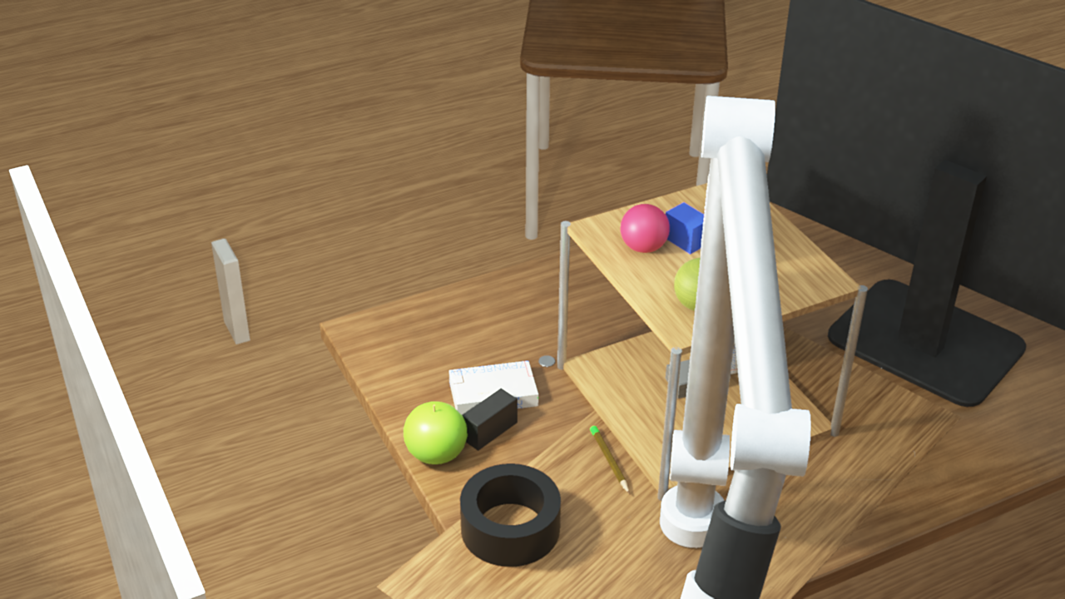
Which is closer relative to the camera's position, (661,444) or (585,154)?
(661,444)

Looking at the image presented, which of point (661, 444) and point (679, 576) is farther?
point (661, 444)

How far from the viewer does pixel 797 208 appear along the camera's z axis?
1933mm

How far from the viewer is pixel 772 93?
3843mm

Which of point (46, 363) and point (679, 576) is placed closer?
point (679, 576)

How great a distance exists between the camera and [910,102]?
1737 mm

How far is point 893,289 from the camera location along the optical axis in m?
1.980

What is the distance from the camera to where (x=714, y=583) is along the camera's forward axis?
4.055ft

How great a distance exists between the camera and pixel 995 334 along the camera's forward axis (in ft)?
6.262

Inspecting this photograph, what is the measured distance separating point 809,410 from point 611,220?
346 mm

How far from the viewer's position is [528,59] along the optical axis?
10.015ft

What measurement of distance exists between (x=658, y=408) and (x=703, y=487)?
0.221 metres

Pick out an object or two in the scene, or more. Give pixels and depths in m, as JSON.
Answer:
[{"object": "pencil", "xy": [609, 457], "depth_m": 1.725}, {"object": "ball", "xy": [645, 228], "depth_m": 1.640}]

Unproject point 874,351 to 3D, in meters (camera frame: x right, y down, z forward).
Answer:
(0.445, 0.068, 1.879)

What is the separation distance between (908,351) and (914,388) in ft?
0.198

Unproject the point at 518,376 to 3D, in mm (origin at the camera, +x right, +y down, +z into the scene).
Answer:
(-17, 97, 1818)

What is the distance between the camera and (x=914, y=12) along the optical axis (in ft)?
13.804

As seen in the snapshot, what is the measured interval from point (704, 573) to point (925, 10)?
10.879 feet
